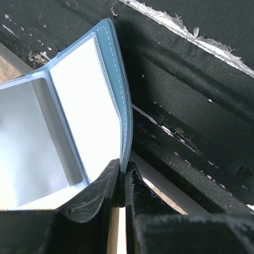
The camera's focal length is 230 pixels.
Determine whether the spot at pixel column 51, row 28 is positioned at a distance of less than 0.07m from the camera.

nope

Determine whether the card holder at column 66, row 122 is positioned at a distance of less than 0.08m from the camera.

nope

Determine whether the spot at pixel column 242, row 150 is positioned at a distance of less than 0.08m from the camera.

nope

